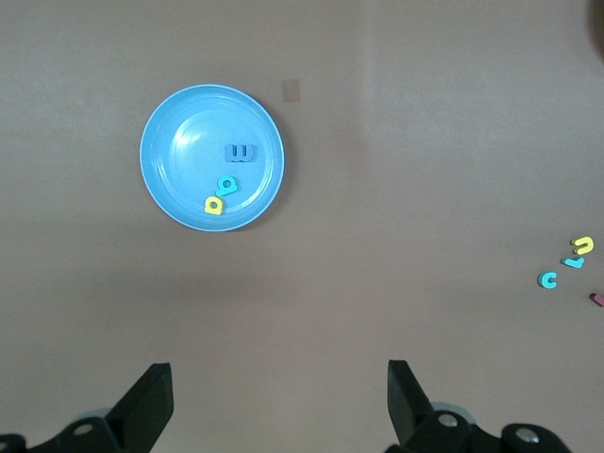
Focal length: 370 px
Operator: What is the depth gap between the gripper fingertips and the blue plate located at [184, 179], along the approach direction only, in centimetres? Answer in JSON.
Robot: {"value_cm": 36.7}
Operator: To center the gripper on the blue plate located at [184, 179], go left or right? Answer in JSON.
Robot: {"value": "left"}
